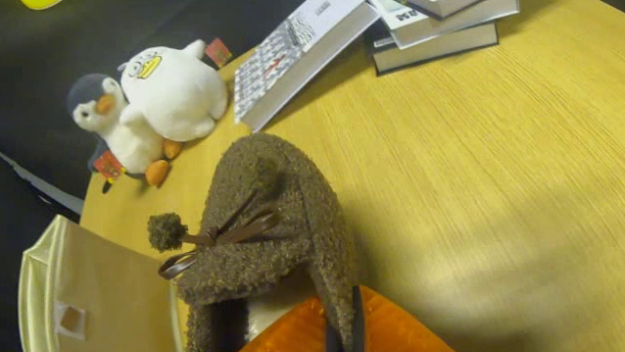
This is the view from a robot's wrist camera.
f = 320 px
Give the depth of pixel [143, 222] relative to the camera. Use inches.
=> It's 19.5in away.
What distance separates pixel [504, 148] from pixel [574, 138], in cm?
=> About 6.9cm, straight-line.
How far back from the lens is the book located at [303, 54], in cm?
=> Its depth is about 36.9cm.
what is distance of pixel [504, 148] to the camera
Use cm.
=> Roughly 25.1cm.
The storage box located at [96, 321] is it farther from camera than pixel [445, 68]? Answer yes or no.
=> No.
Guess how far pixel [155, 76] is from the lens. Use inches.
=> 17.7in or so.
